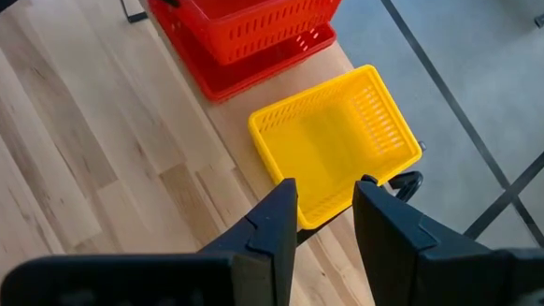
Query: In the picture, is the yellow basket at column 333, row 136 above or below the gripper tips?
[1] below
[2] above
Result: [2]
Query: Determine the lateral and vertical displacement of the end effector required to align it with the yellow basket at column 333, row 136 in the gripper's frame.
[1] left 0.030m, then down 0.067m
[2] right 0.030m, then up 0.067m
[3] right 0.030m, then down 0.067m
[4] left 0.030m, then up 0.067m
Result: [3]
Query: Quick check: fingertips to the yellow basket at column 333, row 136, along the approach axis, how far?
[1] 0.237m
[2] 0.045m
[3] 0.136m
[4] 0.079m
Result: [1]
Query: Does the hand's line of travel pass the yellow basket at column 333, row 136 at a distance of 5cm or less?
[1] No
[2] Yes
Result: [1]
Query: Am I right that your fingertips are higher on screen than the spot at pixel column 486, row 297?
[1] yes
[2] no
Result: [1]
